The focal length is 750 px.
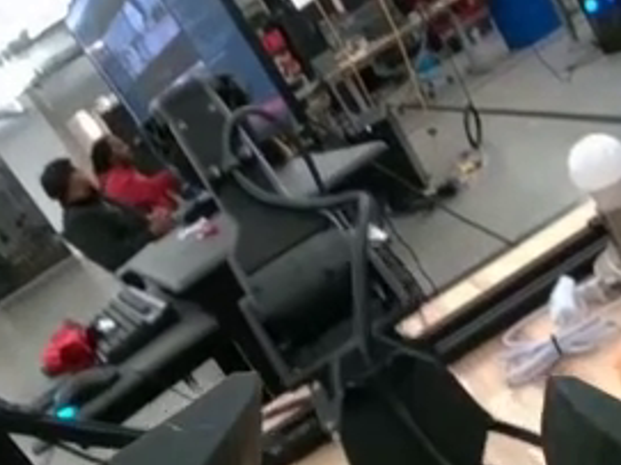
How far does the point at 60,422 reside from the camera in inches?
30.26

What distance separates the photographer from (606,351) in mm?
667

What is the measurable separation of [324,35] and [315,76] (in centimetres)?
28.1

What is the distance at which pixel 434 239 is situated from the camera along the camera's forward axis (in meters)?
3.688

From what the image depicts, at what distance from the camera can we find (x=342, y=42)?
5.071 metres

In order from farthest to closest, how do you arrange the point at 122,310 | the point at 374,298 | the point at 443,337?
the point at 122,310, the point at 443,337, the point at 374,298

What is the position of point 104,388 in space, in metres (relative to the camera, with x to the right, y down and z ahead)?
(-0.337, 0.256, 1.211)

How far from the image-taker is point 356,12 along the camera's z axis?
5.074 meters

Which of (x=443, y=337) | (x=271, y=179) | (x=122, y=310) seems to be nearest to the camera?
(x=271, y=179)

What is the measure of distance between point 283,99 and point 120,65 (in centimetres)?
53.3

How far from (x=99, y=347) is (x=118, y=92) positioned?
52.9 centimetres

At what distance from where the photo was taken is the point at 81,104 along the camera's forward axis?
4.578 m

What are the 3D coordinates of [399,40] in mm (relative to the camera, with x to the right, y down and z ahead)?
(616, -1317, 5183)

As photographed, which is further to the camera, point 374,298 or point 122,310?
point 122,310

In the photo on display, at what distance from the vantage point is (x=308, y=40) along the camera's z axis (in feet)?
16.455

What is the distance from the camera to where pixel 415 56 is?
527.2 centimetres

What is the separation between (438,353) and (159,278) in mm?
742

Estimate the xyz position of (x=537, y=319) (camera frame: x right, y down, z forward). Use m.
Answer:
(0.243, 0.094, 0.785)

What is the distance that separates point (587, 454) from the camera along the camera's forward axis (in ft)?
0.283

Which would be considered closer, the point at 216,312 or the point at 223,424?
the point at 223,424

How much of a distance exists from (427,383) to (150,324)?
1.068 meters

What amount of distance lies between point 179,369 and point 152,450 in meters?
1.195

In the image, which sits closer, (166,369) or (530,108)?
(166,369)
